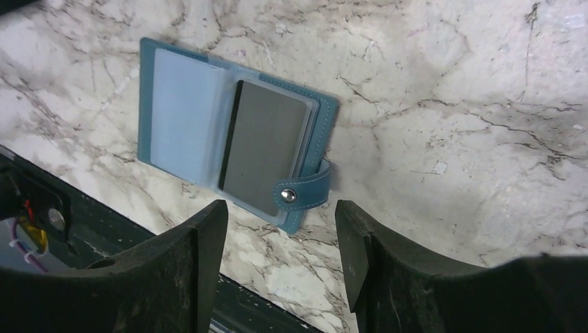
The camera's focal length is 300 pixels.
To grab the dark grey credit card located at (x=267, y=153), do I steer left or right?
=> left
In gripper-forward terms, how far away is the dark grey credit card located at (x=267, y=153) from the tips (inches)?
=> 2.3 in
